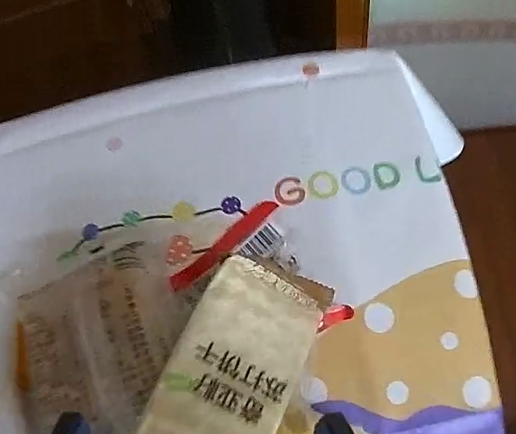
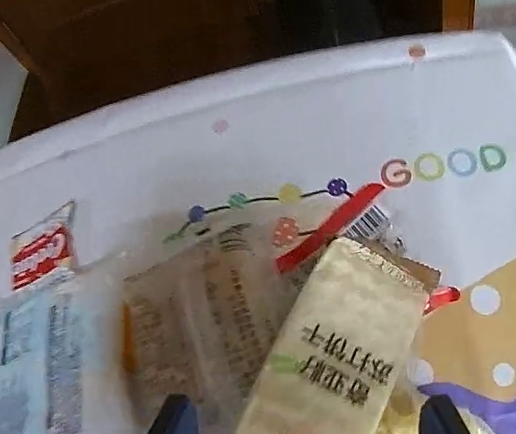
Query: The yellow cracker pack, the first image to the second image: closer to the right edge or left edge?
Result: right edge
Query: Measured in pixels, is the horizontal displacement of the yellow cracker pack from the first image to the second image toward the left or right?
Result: right
